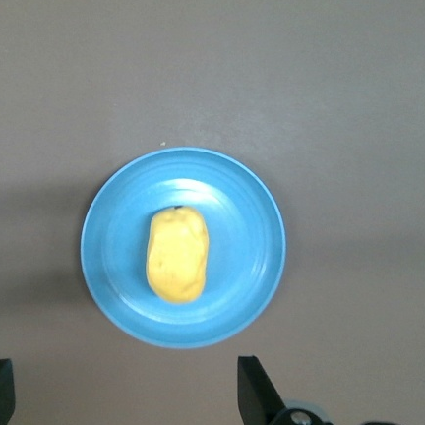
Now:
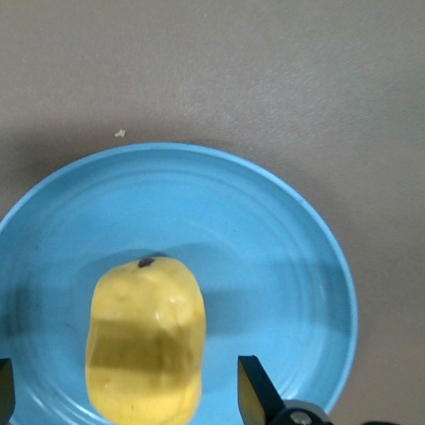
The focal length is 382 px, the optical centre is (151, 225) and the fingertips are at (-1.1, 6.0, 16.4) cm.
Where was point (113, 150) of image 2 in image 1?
[161, 150]
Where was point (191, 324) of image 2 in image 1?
[202, 235]
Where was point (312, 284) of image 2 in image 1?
[263, 226]
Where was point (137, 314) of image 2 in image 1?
[176, 228]
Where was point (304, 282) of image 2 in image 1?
[259, 224]
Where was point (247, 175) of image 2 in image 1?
[229, 166]
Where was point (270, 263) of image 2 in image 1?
[241, 213]
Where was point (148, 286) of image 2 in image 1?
[180, 215]
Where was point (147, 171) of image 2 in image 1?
[177, 163]
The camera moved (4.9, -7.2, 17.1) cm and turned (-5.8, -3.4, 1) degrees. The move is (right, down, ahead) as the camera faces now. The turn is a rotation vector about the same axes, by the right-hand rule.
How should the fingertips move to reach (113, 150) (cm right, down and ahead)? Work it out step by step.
Match in image 1: (161, 150)
Lens distortion: small
Without the rotation = (161, 150) rotated by (5.8, 3.4, -1) degrees = (183, 108)
Shift in x = 183 - 113 = 70 px
Pixels from centre = 183 - 151 = 32 px
Depth = (focal length × move right - pixels from centre × move ahead) / shift = (382 × 4.9 - 32 × 17.1) / 70 = (1871.8 - 547.2) / 70 = 1324.6 / 70 = 18.9 cm
Right of the camera = (x - centre x) × depth / focal length = (113 - 151) × 18.9 / 382 = -1.9 cm
Down from the camera = (y - centre y) × depth / focal length = (150 - 225) × 18.9 / 382 = -3.7 cm
From the fingertips = (right, down, depth) - fingertips = (-1.9, -3.7, 18.9) - (-1.1, 6.0, 16.4) = (-0.8, -9.7, 2.5) cm
Is that point where the fingertips would close? no
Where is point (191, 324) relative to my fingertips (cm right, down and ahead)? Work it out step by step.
Match in image 1: (202, 235)
Lens distortion: small
Without the rotation = (202, 235) rotated by (5.8, 3.4, -1) degrees = (225, 195)
Shift in y = 195 - 324 = -129 px
Pixels from centre = 195 - 225 = -30 px
Depth = (focal length × move down - pixels from centre × move ahead) / shift = (382 × (-7.2) - (-30) × 17.1) / (-129) = (-2750.4 - (-513)) / (-129) = -2237.4 / (-129) = 17.3 cm
Right of the camera = (x - centre x) × depth / focal length = (191 - 151) × 17.3 / 382 = 1.8 cm
Down from the camera = (y - centre y) × depth / focal length = (324 - 225) × 17.3 / 382 = 4.5 cm
From the fingertips = (right, down, depth) - fingertips = (1.8, 4.5, 17.3) - (-1.1, 6.0, 16.4) = (2.9, -1.5, 0.9) cm
Is that point where the fingertips would close? maybe
